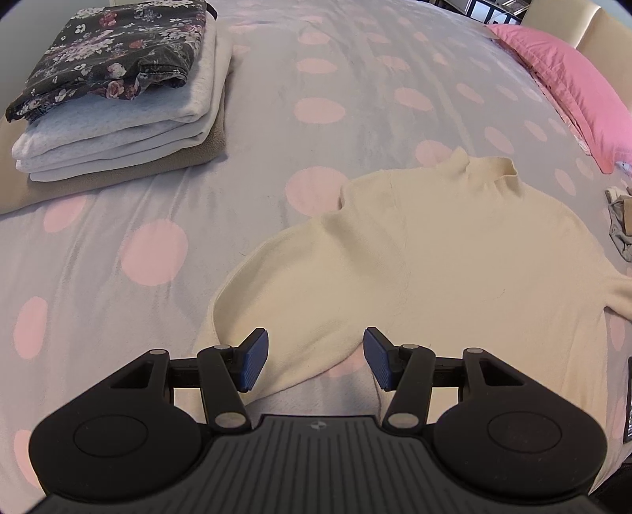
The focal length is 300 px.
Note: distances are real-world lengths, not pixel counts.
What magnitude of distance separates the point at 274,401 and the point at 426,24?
106.4cm

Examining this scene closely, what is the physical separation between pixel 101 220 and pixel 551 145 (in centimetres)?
80.0

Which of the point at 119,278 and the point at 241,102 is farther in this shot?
the point at 241,102

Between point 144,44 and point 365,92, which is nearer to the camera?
point 144,44

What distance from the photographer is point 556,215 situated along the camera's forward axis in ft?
1.146

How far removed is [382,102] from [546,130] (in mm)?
455

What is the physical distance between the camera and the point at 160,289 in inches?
9.10

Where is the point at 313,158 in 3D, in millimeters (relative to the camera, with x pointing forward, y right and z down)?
(315, -5, -116)

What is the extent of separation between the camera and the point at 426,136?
368mm

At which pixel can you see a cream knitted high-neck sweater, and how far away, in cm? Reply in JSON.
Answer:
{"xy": [434, 253], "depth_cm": 28.3}

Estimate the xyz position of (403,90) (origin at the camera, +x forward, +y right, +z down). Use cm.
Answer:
(42.0, 14.5, -29.1)

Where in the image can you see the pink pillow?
(569,82)

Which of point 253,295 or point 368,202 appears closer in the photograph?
point 253,295

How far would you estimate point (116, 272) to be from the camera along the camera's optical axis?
0.230 metres

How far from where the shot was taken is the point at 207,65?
248 mm

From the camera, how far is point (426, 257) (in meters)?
0.279

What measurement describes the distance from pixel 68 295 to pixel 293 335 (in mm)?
229

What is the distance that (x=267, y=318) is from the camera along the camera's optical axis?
0.769ft

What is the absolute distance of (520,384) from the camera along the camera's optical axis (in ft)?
0.219
